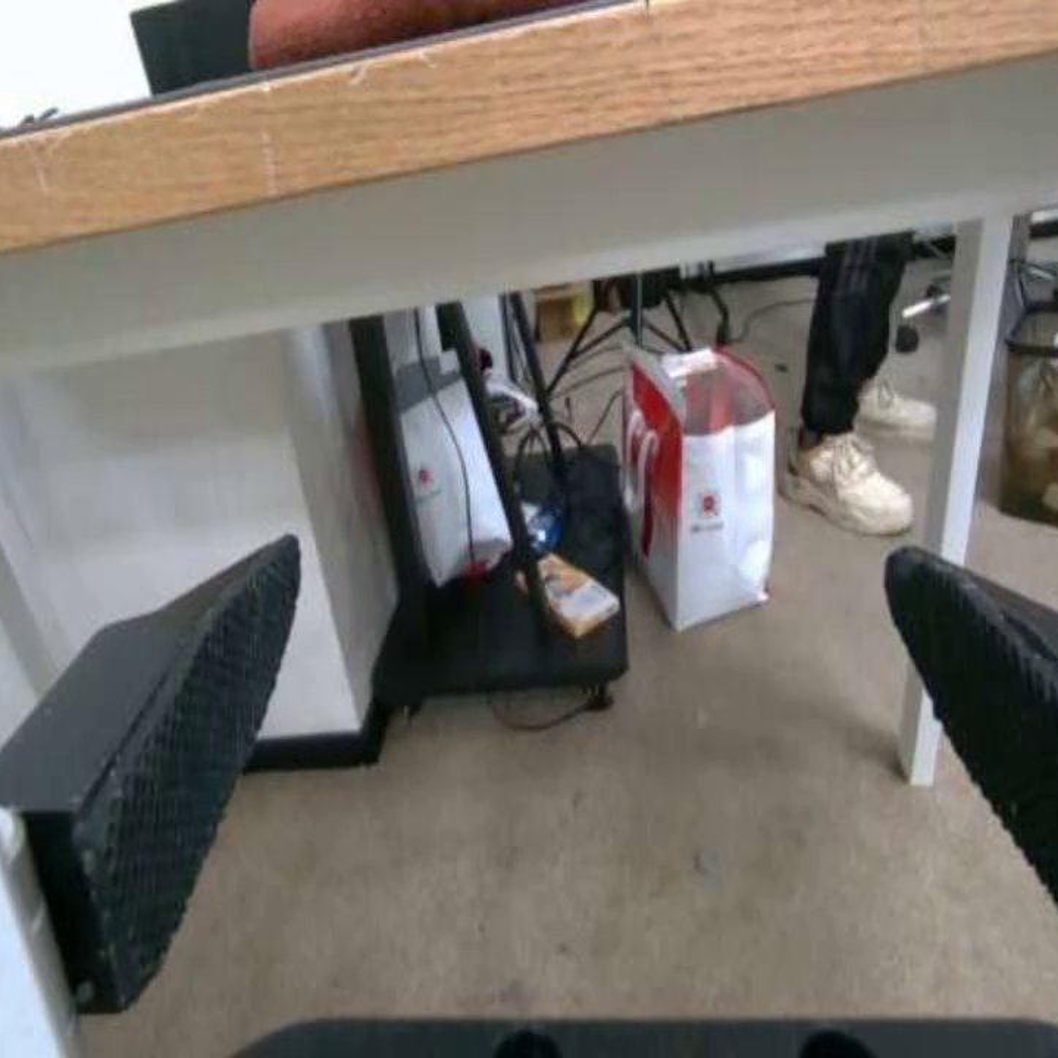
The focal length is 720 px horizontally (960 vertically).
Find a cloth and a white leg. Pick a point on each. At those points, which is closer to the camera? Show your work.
Cloth: at (863, 269), depth ≈ 140.8 cm
White leg: at (980, 262), depth ≈ 73.5 cm
Comparison: 73.5 < 140.8
Answer: white leg
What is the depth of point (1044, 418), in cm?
133.3
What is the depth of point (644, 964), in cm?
85.8
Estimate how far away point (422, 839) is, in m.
1.043
